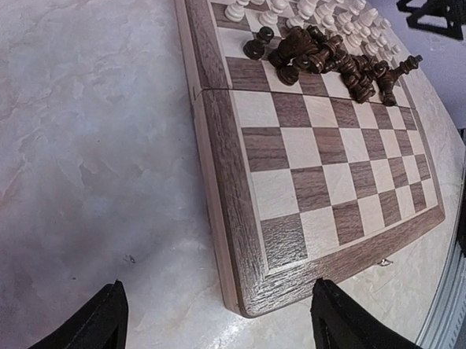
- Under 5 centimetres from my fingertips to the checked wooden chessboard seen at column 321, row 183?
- Nope
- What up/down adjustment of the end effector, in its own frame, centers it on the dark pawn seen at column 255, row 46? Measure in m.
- It's 0.078 metres up.
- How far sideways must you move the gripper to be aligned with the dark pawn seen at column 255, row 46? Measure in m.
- Something like 0.029 metres right.
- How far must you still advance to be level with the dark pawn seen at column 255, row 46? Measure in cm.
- The dark pawn seen at column 255, row 46: 14.6 centimetres.
